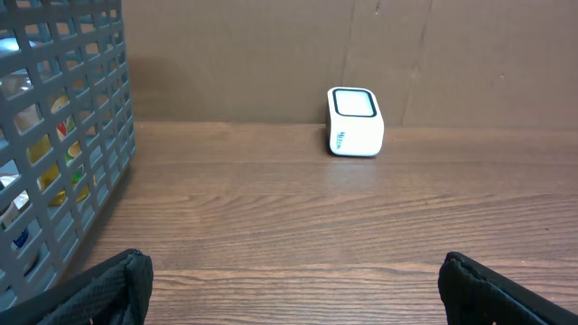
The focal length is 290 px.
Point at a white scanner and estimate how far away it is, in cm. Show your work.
Position in the image: (354, 114)
Opposite edges: (327, 120), (383, 123)
Size in the image = √((383 − 327)² + (123 − 120)²) = 56 px
Real size ≈ 9.4 cm
Distance from the camera = focal length × real size ÷ size in the image = 290 × 9.4 ÷ 56 = 48.7 cm
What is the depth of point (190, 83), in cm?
58.3
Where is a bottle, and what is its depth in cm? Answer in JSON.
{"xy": [16, 82], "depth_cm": 17.7}
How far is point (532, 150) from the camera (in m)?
0.57
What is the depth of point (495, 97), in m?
0.64
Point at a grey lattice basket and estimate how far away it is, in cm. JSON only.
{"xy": [67, 32], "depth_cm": 23.9}
